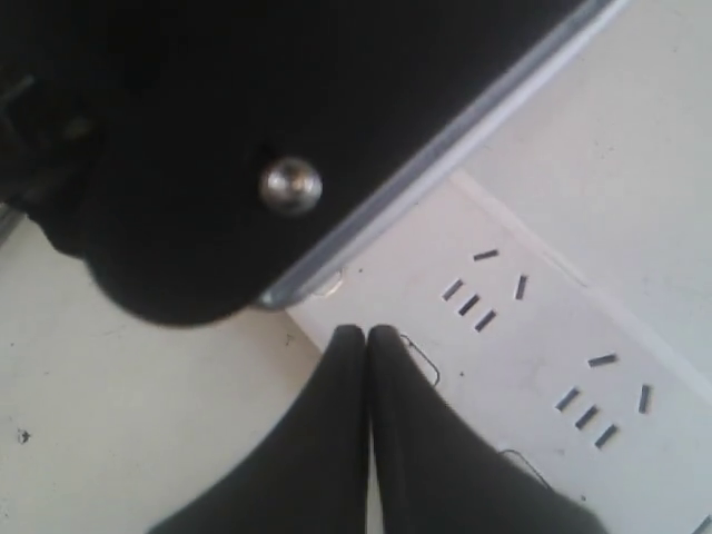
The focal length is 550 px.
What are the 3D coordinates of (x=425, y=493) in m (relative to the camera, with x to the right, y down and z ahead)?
(0.008, 0.030, 0.065)

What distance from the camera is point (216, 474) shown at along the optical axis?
7.25 inches

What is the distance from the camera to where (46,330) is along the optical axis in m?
0.215

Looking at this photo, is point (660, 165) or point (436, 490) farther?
point (660, 165)

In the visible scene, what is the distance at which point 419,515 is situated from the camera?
59mm

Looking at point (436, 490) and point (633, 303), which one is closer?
point (436, 490)

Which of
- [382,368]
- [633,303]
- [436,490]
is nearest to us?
[436,490]

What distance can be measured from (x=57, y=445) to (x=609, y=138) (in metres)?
0.227

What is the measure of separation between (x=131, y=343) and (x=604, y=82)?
0.660 ft

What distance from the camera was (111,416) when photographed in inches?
7.80

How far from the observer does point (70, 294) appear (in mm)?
218

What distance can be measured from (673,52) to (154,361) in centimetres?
22.3

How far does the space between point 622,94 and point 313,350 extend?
146 millimetres

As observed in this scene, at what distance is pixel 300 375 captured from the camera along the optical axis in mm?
190

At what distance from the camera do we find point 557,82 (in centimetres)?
20.9

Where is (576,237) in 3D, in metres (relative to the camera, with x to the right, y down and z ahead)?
(0.076, -0.001, 0.189)

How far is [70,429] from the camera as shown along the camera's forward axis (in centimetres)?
20.0
